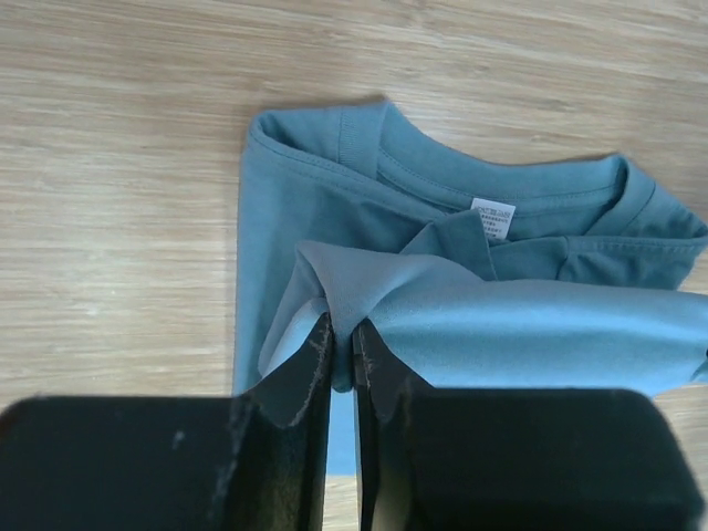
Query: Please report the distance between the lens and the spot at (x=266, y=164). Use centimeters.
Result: 20.2 centimetres
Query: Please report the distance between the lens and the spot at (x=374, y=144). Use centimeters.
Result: 21.0 centimetres
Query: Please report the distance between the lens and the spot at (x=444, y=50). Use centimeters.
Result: 20.3 centimetres
